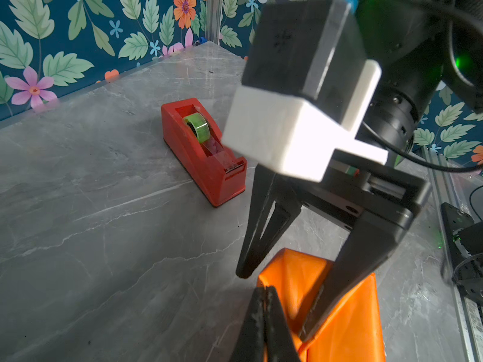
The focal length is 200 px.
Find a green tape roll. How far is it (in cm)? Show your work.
Position in the image: (194, 119)
Endpoints: (191, 114), (207, 139)
Span in pixels = sqrt((207 - 191)^2 + (139 - 114)^2) = 30 px
Actual span: about 4.0 cm
Distance from the camera = focal length * actual span / span in pixels = 200 * 4.0 / 30 = 26.7 cm
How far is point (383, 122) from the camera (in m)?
0.134
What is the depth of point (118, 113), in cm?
35.2
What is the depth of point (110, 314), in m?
0.204
